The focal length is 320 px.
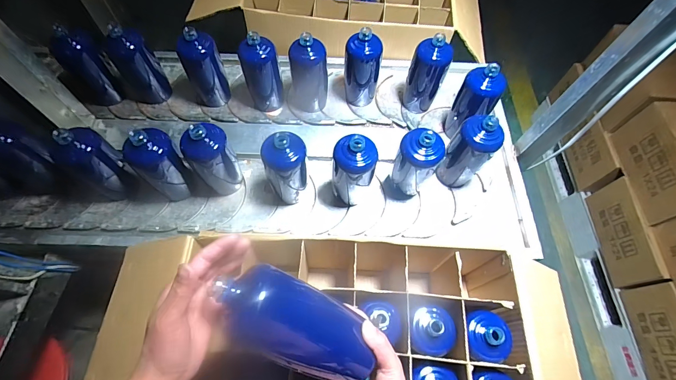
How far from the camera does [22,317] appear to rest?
60.7 cm

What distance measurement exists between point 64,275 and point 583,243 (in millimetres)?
1749

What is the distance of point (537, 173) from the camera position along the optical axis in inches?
58.83

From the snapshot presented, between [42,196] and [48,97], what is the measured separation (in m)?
0.208

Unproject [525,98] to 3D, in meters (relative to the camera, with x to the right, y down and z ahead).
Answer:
(0.984, -0.483, 1.704)

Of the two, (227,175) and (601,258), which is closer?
(227,175)

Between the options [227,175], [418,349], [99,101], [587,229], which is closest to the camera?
[418,349]

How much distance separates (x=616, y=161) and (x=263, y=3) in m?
1.321

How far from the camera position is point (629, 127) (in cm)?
114.1

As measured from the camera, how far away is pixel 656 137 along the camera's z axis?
1036 millimetres

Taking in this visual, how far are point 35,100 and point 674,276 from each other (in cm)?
171.2

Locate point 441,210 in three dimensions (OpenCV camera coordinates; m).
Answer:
(0.223, 0.044, 0.701)

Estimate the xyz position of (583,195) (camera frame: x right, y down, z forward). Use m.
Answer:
(1.019, 0.024, 1.345)

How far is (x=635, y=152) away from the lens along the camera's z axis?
111.7cm

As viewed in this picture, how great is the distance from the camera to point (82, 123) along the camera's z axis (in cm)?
73.3

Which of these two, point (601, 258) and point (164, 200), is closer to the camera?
point (164, 200)

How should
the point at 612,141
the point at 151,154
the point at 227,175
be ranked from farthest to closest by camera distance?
the point at 612,141 → the point at 227,175 → the point at 151,154

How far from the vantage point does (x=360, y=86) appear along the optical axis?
2.507 feet

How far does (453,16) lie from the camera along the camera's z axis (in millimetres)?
828

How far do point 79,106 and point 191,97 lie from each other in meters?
0.238

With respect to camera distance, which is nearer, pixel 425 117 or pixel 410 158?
pixel 410 158

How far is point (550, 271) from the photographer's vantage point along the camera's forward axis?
0.611 meters

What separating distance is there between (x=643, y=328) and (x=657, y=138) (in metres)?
0.626
